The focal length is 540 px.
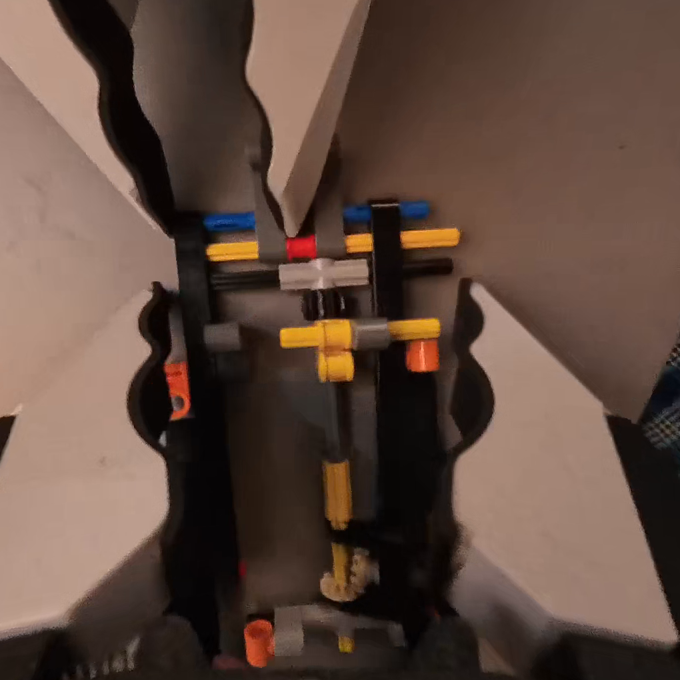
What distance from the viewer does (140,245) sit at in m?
0.149

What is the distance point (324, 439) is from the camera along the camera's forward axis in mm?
157

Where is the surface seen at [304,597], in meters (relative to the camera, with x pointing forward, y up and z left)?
(0.159, -0.077, 0.011)

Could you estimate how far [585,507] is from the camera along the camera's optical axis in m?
0.075

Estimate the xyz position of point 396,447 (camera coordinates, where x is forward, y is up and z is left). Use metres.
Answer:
(0.151, -0.030, -0.015)

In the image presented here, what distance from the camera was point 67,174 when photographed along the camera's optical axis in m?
0.146

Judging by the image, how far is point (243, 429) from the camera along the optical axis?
0.155m

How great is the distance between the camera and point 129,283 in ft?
0.490

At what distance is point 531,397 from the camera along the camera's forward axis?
9.5cm

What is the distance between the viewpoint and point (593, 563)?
0.068 m

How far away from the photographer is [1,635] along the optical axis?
0.188ft

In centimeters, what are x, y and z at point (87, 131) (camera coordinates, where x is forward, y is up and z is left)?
(11.1, 4.4, 5.4)
